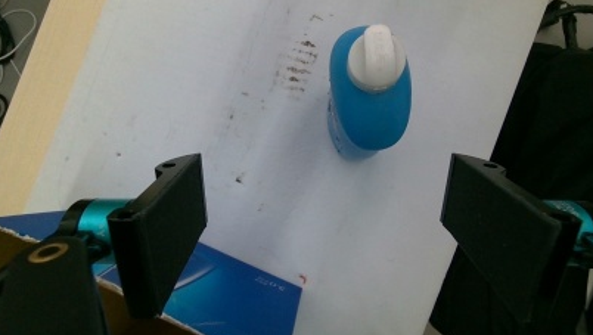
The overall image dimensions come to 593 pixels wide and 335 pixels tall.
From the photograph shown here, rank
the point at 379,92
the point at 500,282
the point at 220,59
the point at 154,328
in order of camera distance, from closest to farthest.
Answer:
the point at 500,282
the point at 379,92
the point at 154,328
the point at 220,59

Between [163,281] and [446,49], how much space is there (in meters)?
0.39

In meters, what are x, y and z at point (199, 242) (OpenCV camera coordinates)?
(-0.114, 0.089, 0.377)

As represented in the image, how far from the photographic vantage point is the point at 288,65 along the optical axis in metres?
0.38

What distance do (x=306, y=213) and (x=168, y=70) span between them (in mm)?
242

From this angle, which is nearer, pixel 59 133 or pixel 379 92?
pixel 379 92

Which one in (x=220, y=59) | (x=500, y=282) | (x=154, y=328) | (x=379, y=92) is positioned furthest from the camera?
(x=220, y=59)

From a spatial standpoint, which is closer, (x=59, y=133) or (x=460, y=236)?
(x=460, y=236)

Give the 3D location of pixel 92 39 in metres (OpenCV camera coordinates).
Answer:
(-0.259, -0.163, 0.399)

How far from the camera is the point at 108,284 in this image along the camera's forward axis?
220 mm

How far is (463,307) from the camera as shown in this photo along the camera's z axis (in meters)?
0.40

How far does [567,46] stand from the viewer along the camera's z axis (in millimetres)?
887

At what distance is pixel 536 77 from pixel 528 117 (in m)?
0.05

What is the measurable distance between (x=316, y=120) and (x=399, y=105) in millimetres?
174

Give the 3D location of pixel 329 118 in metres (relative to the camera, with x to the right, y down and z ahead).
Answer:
(0.036, -0.052, 0.343)

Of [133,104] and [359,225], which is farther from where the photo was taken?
[133,104]

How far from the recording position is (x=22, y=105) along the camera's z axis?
1.387 ft

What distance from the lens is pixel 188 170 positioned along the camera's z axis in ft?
0.30

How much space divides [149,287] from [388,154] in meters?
0.33

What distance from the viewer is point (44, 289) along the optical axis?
5.4 cm

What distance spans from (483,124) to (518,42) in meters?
0.10

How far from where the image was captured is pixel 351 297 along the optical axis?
0.36 meters

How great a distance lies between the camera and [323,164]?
14.55 inches
